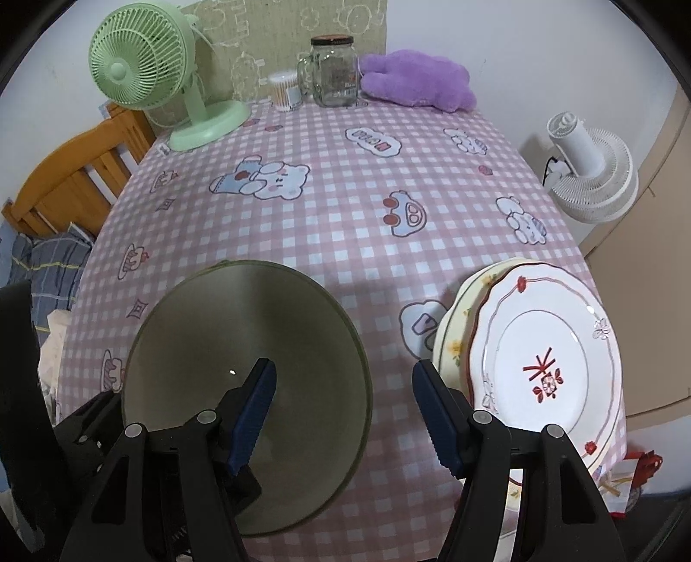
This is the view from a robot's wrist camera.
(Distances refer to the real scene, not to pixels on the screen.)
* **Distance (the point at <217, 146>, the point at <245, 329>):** 14.7 inches
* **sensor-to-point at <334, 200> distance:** 11.0 inches
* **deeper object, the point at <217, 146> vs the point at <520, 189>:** The point at <217, 146>
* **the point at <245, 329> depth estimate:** 5.4 inches
